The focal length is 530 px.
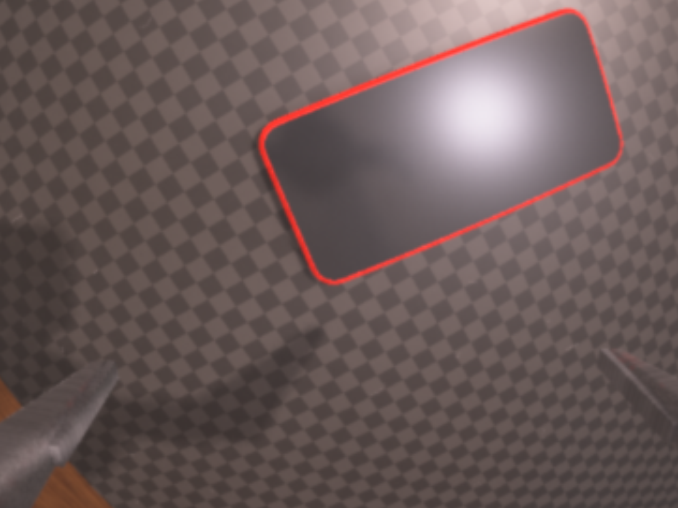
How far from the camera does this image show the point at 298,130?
0.194 m

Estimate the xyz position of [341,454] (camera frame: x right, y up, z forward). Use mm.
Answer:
(2, -100, 251)

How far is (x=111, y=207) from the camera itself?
206mm

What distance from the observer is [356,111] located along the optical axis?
0.193 m

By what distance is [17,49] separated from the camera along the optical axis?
0.596 feet

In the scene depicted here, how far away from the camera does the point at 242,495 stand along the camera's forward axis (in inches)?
10.12

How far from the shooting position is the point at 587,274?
9.07 inches

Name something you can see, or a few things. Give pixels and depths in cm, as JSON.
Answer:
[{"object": "phone", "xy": [442, 145], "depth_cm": 19.9}]

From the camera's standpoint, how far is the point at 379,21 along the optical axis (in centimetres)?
19.0

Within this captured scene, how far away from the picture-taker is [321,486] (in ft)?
0.845

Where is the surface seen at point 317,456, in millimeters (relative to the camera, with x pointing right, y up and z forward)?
(-10, -100, 251)
